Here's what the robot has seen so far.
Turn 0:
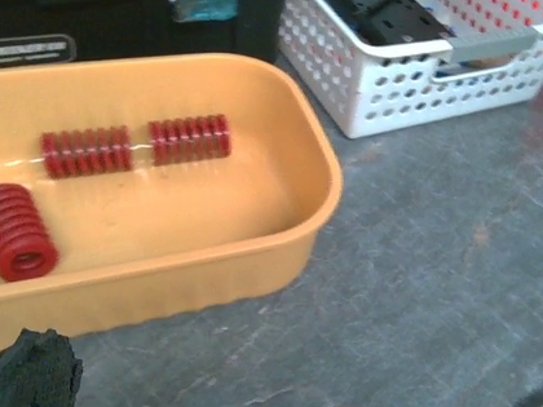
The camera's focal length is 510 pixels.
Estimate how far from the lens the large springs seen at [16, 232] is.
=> 27.9 centimetres.
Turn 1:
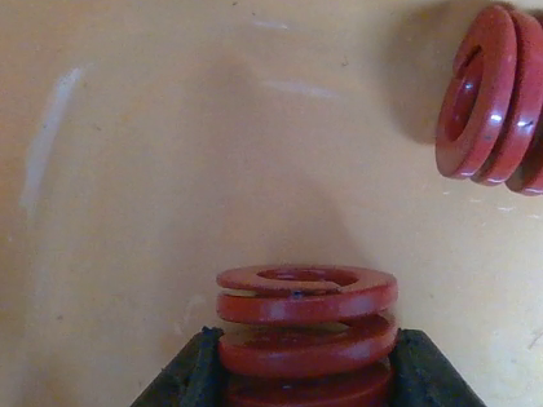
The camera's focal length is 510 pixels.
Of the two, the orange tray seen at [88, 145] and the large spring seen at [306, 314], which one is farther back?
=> The orange tray.
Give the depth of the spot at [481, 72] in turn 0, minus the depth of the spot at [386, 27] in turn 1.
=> 28.4 centimetres.
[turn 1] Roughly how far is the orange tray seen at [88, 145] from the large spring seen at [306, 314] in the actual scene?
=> 5.7 centimetres.
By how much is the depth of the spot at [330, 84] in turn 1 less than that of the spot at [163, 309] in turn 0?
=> 16.2 centimetres.
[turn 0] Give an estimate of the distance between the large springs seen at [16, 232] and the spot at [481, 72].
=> 33.8 centimetres.
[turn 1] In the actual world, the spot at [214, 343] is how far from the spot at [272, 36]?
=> 5.9 centimetres.
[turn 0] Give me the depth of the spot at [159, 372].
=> 25.6 centimetres.
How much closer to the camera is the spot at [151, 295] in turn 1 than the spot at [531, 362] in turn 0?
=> 16.1 centimetres.
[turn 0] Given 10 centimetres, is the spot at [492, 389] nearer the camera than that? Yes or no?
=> No.
